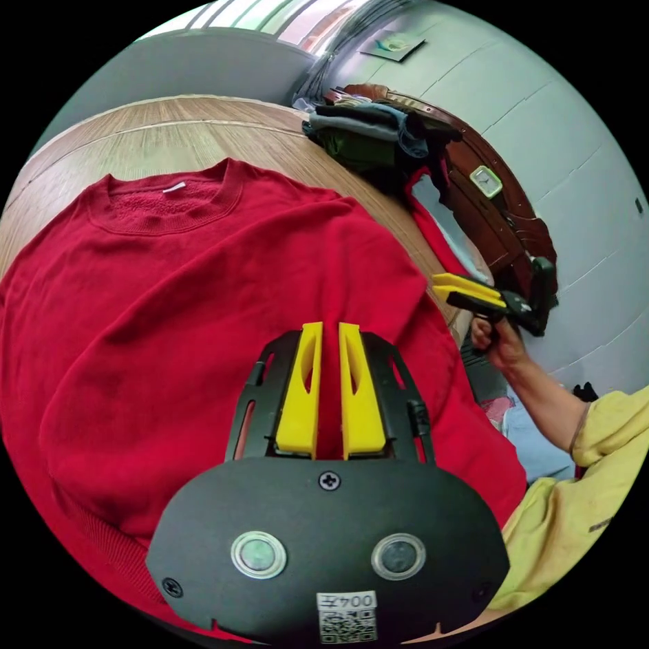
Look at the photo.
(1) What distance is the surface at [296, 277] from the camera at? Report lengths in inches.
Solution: Approximately 7.4 in.
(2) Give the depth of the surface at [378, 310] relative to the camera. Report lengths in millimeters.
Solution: Approximately 219 mm.
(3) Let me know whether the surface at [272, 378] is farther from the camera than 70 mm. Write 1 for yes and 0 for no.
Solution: 1
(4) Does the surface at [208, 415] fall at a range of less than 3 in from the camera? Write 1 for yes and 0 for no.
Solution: 0
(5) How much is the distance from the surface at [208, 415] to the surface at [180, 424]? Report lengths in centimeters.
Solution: Approximately 2.0 cm.
